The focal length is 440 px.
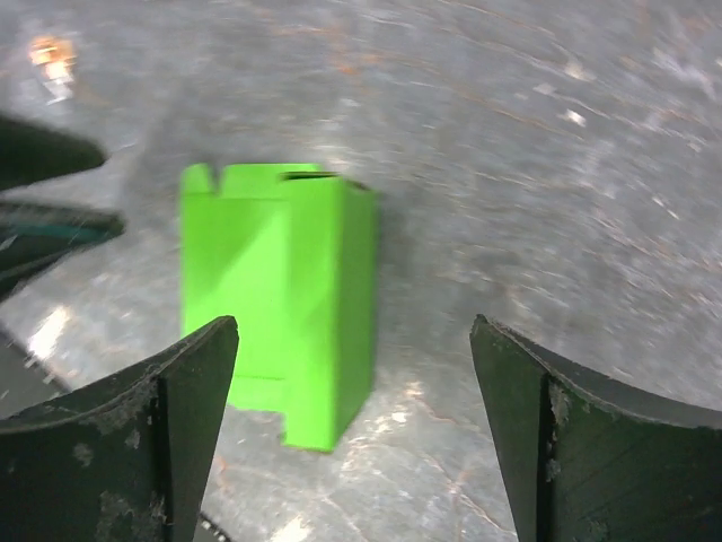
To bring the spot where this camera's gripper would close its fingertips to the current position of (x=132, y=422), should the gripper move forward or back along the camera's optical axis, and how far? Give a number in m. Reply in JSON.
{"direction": "back", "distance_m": 0.068}

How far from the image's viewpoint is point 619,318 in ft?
0.811

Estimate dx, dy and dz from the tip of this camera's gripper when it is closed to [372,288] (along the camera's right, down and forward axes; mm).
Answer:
(11, -8, 119)

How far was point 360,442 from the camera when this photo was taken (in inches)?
11.10

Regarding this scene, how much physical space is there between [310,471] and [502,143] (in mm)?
237

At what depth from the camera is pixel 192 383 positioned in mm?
110

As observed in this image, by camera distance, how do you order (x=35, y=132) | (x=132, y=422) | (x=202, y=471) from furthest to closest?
(x=35, y=132) → (x=202, y=471) → (x=132, y=422)

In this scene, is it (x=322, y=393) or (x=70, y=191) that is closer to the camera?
(x=322, y=393)

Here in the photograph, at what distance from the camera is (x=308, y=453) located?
0.949 ft

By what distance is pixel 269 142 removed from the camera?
276 millimetres

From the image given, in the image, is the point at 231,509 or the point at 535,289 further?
the point at 231,509

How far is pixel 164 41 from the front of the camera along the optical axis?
0.930 ft

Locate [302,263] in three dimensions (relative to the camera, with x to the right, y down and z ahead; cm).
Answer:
(-2.4, -0.3, 19.1)

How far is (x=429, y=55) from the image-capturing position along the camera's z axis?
0.254 meters

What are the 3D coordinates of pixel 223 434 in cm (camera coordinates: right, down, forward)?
(-9.2, 11.1, 30.0)

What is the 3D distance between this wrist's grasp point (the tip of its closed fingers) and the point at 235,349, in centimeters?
4.1

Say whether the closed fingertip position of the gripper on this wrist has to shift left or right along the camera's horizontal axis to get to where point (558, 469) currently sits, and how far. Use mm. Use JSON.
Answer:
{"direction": "right", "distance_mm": 42}

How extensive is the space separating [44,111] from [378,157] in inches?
9.38

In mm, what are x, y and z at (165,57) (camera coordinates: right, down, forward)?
(-126, -139, 284)

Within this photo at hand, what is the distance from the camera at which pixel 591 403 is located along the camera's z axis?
3.00 inches

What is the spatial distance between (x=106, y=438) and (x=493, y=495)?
0.257 metres

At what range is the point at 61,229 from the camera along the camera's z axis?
17.6 centimetres

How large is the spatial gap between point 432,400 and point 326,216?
0.144m

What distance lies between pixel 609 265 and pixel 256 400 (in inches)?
9.07

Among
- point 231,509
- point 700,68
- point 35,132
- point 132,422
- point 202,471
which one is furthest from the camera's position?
point 231,509

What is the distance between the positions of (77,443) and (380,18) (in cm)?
26.5
